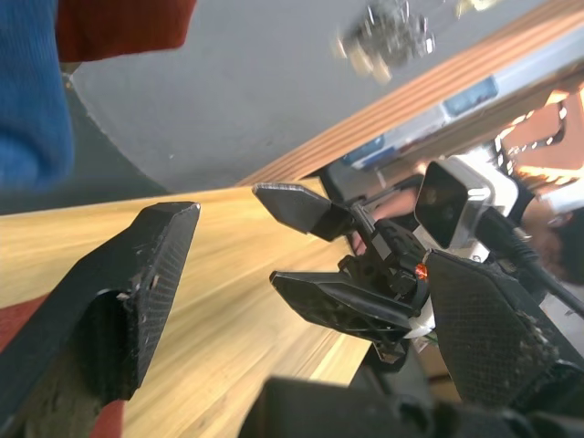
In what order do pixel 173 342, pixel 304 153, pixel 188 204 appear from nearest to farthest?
pixel 188 204
pixel 173 342
pixel 304 153

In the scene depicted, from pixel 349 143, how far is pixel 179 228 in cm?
55.9

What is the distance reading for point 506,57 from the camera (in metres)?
0.572

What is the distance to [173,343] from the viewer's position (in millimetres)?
279

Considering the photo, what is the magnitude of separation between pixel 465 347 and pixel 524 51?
664mm

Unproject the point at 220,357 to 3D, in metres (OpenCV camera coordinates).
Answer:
(-0.060, 0.114, 0.301)

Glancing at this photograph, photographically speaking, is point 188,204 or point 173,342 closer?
point 188,204

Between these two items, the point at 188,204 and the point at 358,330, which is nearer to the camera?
the point at 188,204

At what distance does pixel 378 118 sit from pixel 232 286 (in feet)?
1.324

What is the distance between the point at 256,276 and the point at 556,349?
339 mm

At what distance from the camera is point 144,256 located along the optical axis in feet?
0.213

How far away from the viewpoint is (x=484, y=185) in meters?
0.173

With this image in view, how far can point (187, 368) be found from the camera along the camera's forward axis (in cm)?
27.6

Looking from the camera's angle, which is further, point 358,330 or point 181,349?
point 181,349

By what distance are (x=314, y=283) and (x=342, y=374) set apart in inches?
11.23

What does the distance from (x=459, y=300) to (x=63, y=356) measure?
0.081m

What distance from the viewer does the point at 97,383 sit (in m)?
0.061

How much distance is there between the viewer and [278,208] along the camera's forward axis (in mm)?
212

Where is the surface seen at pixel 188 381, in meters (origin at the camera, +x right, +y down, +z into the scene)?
(-0.078, 0.121, 0.270)

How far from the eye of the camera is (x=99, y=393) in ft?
0.203

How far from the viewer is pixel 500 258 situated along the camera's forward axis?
161 mm

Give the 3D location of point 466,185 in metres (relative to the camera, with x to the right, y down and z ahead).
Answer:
(0.086, -0.018, 0.176)

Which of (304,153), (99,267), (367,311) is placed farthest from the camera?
(304,153)
